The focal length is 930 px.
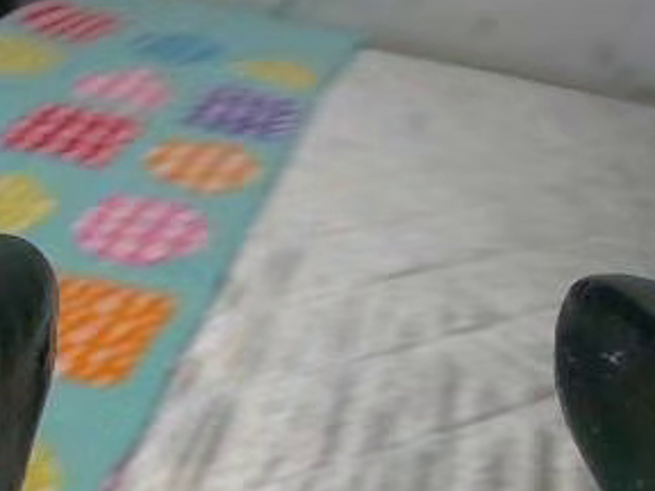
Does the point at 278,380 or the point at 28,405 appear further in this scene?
the point at 278,380

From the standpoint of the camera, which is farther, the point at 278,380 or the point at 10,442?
the point at 278,380

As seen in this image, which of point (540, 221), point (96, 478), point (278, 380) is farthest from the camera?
point (540, 221)

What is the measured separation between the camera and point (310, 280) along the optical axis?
2.778 feet

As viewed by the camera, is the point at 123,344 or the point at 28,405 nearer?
the point at 28,405

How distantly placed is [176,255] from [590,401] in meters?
0.763

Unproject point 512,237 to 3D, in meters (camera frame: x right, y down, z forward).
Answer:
(0.190, -0.008, 0.983)

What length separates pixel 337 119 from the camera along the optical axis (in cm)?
120.6

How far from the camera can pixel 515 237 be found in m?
0.984

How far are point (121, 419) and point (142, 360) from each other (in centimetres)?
7.1

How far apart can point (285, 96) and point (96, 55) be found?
0.265 meters

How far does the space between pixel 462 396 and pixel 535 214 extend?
14.50 inches

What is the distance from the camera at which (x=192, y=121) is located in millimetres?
1115

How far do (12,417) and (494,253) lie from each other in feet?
2.889

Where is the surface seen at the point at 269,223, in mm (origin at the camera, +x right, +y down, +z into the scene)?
(-59, -22, 927)

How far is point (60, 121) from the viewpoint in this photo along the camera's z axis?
105.6 centimetres

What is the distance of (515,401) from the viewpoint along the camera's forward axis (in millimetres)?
735

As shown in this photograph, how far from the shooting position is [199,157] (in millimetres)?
1029

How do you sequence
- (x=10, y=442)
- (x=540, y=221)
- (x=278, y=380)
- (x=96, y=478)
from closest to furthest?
1. (x=10, y=442)
2. (x=96, y=478)
3. (x=278, y=380)
4. (x=540, y=221)

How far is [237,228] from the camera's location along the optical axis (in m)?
0.910

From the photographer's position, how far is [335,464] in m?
0.638

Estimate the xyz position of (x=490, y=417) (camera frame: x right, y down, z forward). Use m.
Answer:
(0.121, 0.129, 0.712)

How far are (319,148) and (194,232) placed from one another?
275 mm
